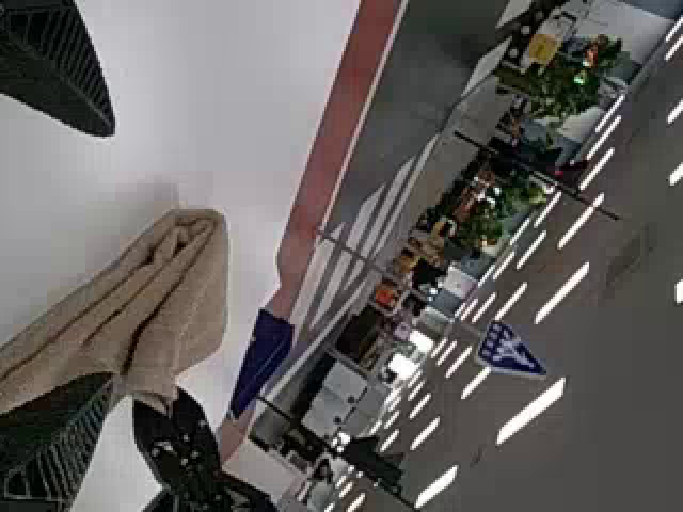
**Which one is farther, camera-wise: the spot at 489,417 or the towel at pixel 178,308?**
The spot at 489,417 is more distant.

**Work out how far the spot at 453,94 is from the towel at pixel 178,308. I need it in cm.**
Just about 605.1 cm.

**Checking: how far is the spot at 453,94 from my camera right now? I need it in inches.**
I'd say 230.5 in.

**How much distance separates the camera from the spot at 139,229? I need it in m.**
0.349 m or so.

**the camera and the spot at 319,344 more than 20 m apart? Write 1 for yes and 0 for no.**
0

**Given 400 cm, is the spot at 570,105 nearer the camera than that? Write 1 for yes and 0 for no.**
0

